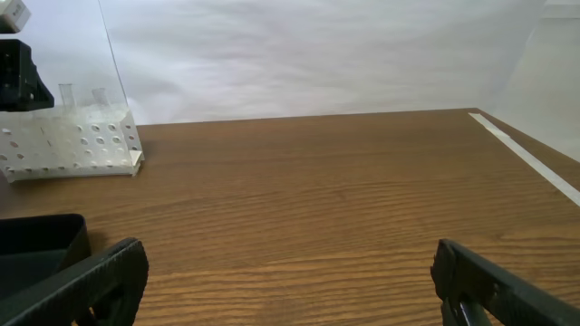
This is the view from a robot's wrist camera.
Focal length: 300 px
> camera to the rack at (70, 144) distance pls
16.1 inches.
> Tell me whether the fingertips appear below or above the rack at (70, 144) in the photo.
Below.
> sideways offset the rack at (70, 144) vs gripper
Left: 12.8 inches.
